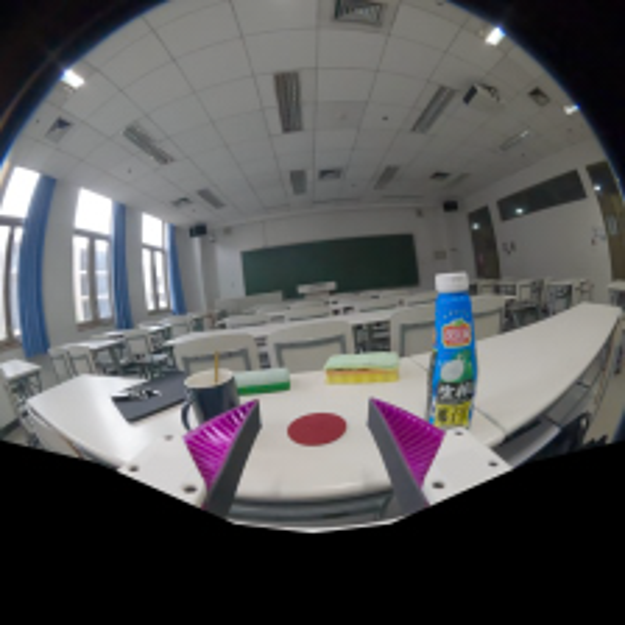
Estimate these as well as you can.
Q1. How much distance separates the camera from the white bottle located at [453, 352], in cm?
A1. 24.3 cm

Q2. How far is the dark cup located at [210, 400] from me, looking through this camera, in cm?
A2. 29.2 cm

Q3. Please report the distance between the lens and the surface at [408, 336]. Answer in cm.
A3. 132.9 cm

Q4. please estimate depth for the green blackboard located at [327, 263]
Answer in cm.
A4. 551.8 cm

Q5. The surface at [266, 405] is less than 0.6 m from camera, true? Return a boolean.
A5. true

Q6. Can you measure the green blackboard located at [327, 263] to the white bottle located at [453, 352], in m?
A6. 5.401 m

